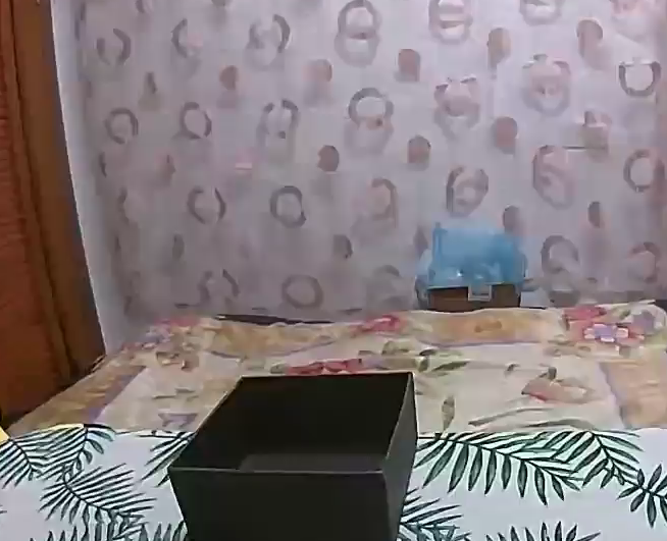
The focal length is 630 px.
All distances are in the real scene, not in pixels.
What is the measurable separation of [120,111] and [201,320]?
110.4 cm

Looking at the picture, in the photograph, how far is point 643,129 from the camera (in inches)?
76.47

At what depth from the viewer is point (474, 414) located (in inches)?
41.87

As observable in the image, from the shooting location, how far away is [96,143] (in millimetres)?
2365

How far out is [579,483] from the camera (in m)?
0.357

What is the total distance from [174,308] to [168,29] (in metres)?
1.102

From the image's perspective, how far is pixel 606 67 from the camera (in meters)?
1.937

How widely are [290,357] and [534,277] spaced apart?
42.70 inches

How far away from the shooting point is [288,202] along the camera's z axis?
2278 mm

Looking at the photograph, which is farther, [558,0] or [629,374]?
[558,0]

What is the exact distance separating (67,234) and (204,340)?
1054mm

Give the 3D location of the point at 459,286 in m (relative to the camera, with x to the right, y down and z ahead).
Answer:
(0.419, 0.049, 2.081)

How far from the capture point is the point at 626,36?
1892 mm

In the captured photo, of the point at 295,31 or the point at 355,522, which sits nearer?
the point at 355,522

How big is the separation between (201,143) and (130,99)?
0.353 m

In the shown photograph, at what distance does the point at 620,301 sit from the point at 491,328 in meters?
0.904

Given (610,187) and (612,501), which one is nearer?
(612,501)

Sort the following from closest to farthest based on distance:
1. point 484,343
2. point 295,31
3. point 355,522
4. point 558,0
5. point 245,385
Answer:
point 355,522, point 245,385, point 484,343, point 558,0, point 295,31

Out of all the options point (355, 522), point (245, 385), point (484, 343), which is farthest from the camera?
point (484, 343)

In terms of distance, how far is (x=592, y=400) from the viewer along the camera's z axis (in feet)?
3.451

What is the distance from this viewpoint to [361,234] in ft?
7.416

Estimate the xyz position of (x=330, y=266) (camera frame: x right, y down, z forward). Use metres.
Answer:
(-0.009, -0.015, 2.303)

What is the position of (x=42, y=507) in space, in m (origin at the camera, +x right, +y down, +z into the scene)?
(-0.221, 0.167, 0.410)
